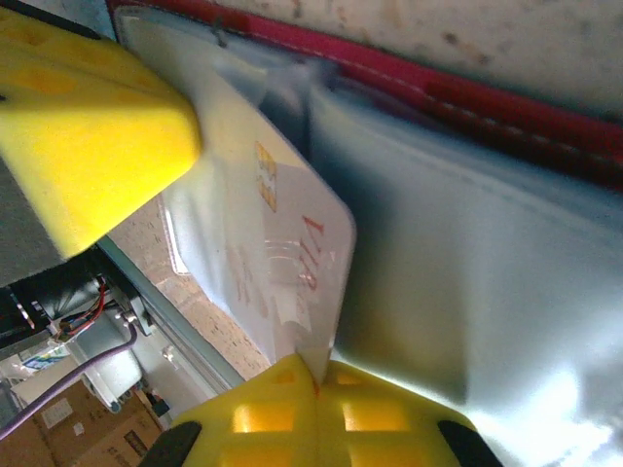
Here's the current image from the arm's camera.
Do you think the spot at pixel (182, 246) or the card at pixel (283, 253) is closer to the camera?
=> The card at pixel (283, 253), by the look of it.
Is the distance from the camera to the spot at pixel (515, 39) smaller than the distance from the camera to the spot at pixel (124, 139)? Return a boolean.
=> True
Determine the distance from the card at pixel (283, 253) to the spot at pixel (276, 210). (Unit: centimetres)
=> About 0.9 cm apart.
